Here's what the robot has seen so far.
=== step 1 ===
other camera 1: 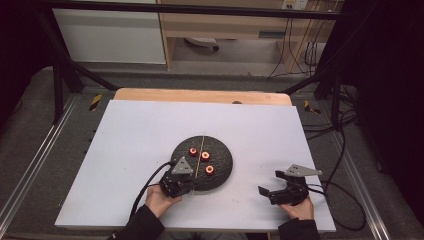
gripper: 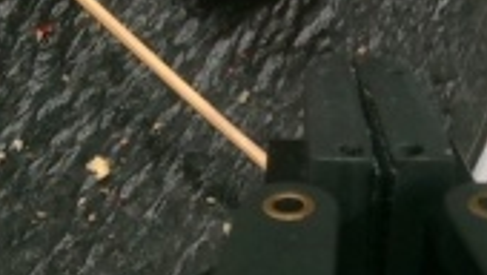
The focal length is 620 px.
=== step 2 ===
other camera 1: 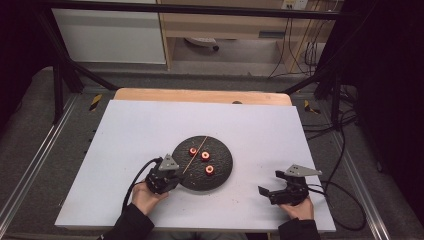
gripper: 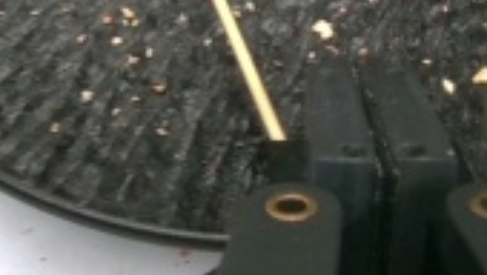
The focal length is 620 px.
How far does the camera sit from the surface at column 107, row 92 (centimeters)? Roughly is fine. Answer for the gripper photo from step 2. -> About 13 cm.
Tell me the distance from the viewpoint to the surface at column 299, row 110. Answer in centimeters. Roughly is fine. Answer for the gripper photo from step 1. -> About 13 cm.
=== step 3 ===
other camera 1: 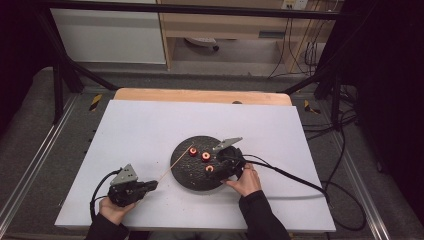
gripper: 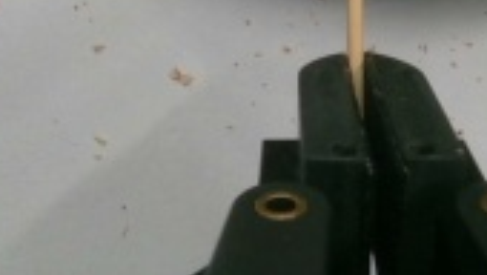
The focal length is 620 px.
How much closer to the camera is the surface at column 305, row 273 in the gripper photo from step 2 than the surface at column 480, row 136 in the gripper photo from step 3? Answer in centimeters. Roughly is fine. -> 9 cm.
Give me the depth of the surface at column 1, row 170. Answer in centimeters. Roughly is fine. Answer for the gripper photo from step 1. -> About 12 cm.
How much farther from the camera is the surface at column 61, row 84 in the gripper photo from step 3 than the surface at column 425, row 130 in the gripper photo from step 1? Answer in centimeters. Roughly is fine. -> 7 cm.
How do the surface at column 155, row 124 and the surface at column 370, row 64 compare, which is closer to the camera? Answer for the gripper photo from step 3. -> The surface at column 370, row 64.
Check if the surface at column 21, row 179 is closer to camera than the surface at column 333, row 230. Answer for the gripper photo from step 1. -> No.
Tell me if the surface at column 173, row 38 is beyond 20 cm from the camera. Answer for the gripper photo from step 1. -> No.
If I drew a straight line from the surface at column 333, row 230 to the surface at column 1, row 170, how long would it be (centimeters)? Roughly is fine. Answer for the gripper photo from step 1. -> About 8 cm.
